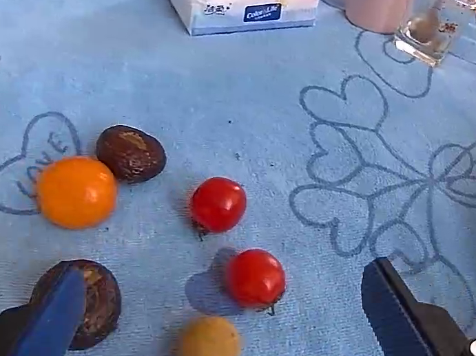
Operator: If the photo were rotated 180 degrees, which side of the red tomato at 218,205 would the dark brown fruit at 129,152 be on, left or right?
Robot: right
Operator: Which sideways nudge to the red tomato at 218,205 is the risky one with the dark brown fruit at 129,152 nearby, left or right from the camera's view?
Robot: left
